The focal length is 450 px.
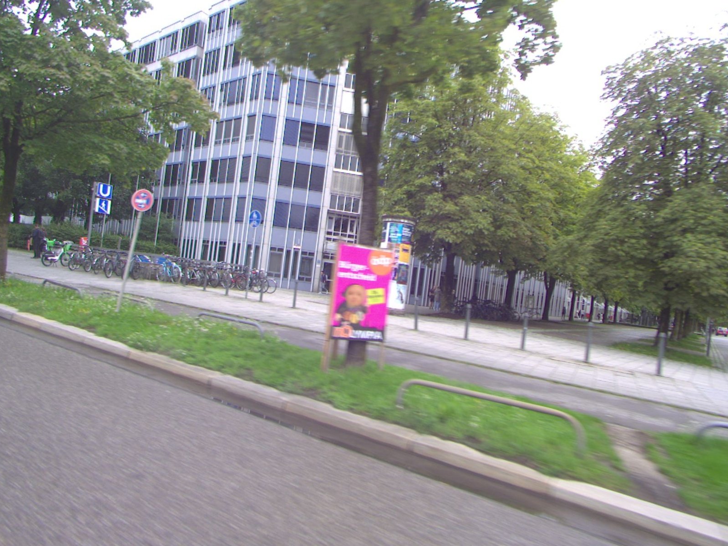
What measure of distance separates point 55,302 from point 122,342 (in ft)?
14.9

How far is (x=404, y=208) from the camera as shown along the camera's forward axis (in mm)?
22109

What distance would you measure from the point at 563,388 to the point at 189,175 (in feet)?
128

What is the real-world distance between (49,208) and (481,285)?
133ft

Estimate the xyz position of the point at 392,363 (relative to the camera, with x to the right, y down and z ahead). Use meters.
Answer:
(0.49, 1.49, 7.67)

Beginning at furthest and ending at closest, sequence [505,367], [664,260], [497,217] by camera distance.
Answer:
[497,217]
[664,260]
[505,367]

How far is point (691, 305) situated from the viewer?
1592 centimetres

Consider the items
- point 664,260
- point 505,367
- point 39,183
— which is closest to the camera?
point 505,367

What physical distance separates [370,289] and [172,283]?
588 inches

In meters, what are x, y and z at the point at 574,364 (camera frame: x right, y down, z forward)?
(4.64, 1.95, 9.84)

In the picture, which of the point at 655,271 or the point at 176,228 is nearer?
the point at 655,271

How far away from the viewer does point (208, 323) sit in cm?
851

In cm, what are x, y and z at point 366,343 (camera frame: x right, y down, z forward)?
(4, 93, 610)

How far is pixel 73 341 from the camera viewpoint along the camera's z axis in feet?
23.6

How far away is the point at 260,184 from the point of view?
34806 millimetres

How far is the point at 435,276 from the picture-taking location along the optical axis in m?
37.5

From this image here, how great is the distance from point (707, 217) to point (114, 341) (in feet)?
57.0

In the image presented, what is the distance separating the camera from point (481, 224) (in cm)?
2016

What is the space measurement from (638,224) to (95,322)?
57.8 feet

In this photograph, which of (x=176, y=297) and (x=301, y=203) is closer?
(x=176, y=297)

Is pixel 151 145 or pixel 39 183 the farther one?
pixel 39 183

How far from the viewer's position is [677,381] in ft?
30.3

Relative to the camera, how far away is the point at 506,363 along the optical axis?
8.91 m
